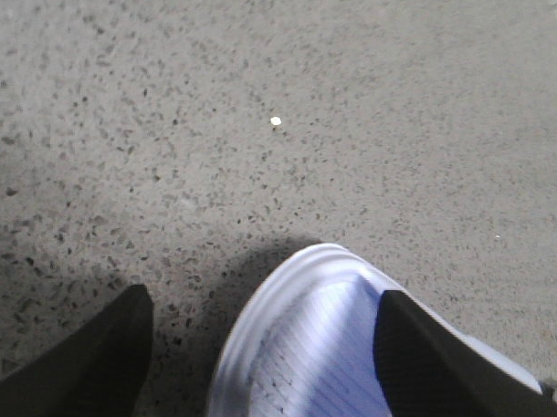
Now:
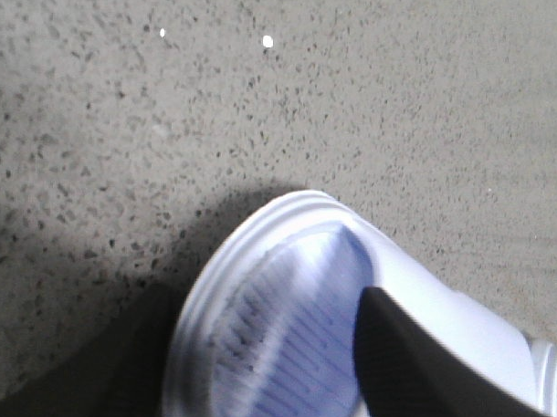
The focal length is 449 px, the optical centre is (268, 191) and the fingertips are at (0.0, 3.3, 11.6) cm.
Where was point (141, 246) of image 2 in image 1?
[177, 307]
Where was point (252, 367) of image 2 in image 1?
[282, 409]
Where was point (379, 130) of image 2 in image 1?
[382, 188]
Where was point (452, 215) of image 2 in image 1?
[462, 263]
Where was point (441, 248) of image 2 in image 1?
[454, 296]
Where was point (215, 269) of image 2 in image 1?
[247, 321]
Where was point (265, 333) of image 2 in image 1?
[293, 377]
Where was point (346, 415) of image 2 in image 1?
out of view
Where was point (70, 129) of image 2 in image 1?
[117, 210]
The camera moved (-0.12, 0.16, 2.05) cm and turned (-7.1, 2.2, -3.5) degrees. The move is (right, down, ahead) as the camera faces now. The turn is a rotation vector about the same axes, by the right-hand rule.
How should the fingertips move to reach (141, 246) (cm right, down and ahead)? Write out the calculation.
In image 1: (177, 307)
Lens distortion: small
Corrected for the turn = (177, 307) rotated by (7.1, -2.2, 3.5) degrees = (156, 244)
Parallax in x = 156 − 141 = 15 px
Pixels from centre = 156 − 268 = -112 px
Depth = (focal length × move right − pixels from centre × move ahead) ÷ parallax = (449 × (-0.12) − (-112) × 2.05) ÷ 15 = (-53.88 − (-229.6)) ÷ 15 = 175.72 ÷ 15 = 11.7 cm
Right of the camera = (x − centre x) × depth ÷ focal length = (141 − 268) × 11.7 ÷ 449 = -3.3 cm
Down from the camera = (y − centre y) × depth ÷ focal length = (246 − 191) × 11.7 ÷ 449 = 1.4 cm
From the fingertips = (right, down, depth) − fingertips = (-3.3, 1.4, 11.7) − (0.0, 3.3, 11.6) = (-3.3, -1.9, 0.1) cm
Between the fingers? maybe
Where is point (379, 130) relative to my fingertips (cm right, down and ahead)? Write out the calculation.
In image 1: (382, 188)
Lens distortion: small
Corrected for the turn = (382, 188) rotated by (7.1, -2.2, 3.5) degrees = (366, 139)
Parallax in x = 366 − 379 = -13 px
Pixels from centre = 366 − 268 = 98 px
Depth = (focal length × move right − pixels from centre × move ahead) ÷ parallax = (449 × (-0.12) − 98 × 2.05) ÷ (-13) = (-53.88 − 200.9) ÷ (-13) = -254.78 ÷ (-13) = 19.6 cm
Right of the camera = (x − centre x) × depth ÷ focal length = (379 − 268) × 19.6 ÷ 449 = 4.8 cm
Down from the camera = (y − centre y) × depth ÷ focal length = (130 − 191) × 19.6 ÷ 449 = -2.7 cm
From the fingertips = (right, down, depth) − fingertips = (4.8, -2.7, 19.6) − (0.0, 3.3, 11.6) = (4.8, -6.0, 8.0) cm
Between the fingers? no
